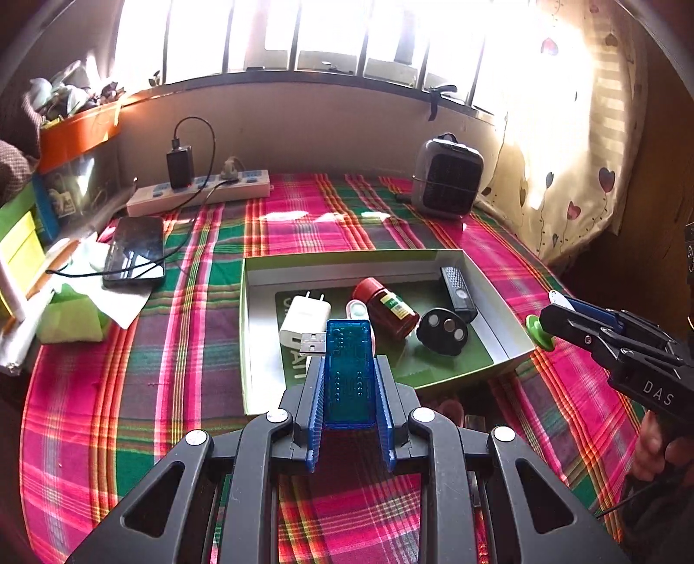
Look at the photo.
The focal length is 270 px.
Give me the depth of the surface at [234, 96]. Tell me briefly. Close to 15.3 inches.
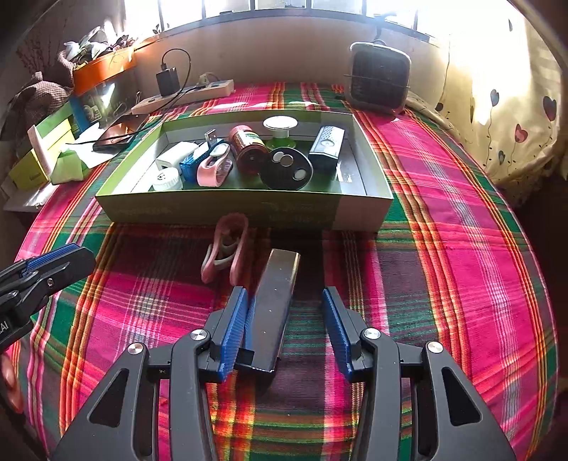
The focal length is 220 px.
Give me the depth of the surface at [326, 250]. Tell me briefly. Close to 5.8 inches.
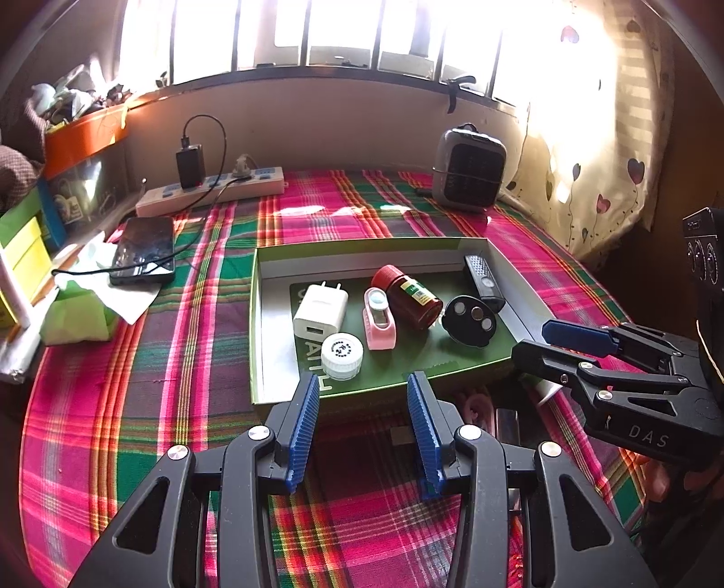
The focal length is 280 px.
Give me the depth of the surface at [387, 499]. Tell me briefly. Close to 5.1 inches.
